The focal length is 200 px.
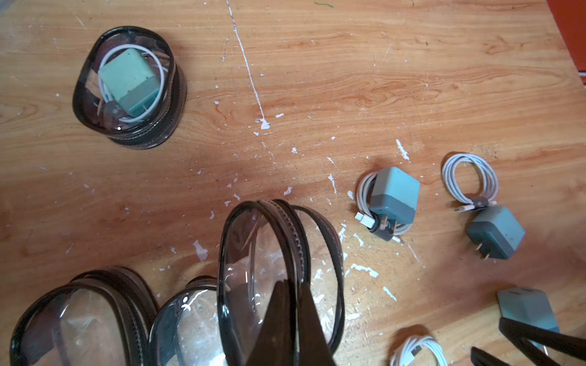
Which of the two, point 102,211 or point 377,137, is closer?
point 102,211

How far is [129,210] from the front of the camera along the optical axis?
0.194 meters

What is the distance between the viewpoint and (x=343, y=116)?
0.834 feet

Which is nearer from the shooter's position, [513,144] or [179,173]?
[179,173]

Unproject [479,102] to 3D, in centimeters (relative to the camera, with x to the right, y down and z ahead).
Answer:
(26.4, -10.1, 29.6)

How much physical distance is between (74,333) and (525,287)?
45.6 cm

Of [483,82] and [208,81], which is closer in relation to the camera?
[208,81]

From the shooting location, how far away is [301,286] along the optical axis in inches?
3.47

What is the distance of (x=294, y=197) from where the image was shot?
0.224 metres

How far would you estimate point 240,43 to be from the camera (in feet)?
0.822

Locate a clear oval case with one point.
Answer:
(253, 253)

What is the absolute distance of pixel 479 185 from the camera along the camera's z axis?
0.268 metres

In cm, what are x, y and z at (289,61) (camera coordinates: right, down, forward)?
(-0.9, -13.5, 25.7)

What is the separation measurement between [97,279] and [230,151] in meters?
0.146

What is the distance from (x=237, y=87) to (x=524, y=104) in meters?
0.422

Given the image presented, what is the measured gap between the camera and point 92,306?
175 mm

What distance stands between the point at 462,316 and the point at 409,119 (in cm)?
22.4

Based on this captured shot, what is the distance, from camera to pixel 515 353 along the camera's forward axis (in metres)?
0.230
